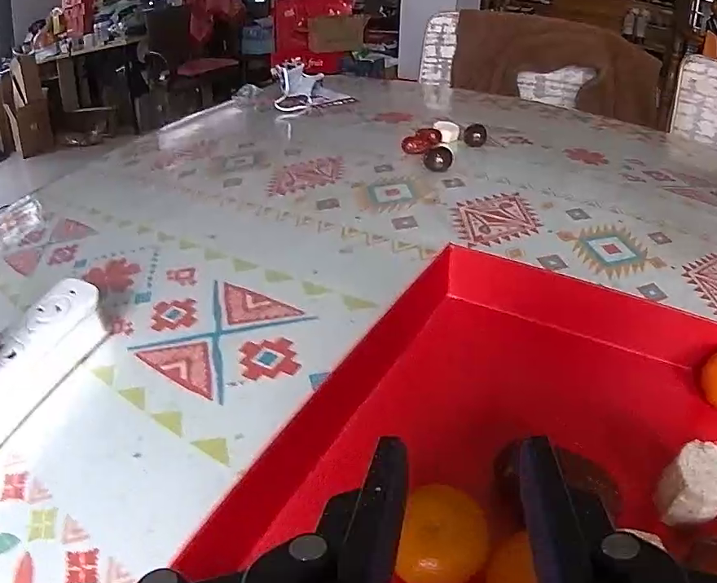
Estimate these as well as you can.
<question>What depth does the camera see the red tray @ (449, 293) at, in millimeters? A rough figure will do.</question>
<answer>283mm.</answer>
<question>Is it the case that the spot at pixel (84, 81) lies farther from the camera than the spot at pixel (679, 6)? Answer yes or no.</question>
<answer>Yes.</answer>
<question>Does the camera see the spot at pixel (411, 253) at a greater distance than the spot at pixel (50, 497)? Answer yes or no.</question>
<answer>Yes.</answer>
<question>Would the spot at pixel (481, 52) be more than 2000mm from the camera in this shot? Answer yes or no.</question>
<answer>No.</answer>
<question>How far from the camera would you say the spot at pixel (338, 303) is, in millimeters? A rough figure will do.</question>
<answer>291mm.</answer>
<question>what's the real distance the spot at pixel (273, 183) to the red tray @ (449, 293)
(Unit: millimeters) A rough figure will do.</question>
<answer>229mm.</answer>
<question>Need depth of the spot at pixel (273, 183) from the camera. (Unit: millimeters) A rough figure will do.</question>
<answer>444mm.</answer>
